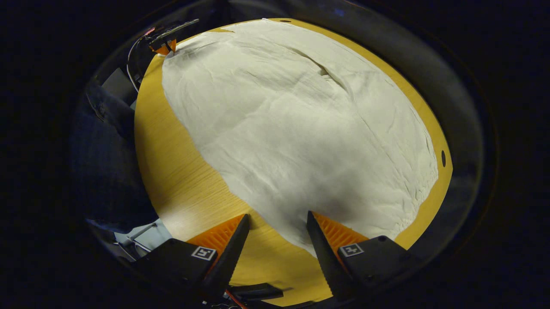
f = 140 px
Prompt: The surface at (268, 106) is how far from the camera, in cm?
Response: 15.3cm

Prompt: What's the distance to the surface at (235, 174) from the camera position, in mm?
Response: 143mm

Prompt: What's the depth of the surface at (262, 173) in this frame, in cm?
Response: 14.0cm

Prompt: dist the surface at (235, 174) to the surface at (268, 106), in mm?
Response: 97mm

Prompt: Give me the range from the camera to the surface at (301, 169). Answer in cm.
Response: 13.9cm

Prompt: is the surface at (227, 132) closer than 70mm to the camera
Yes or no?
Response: no

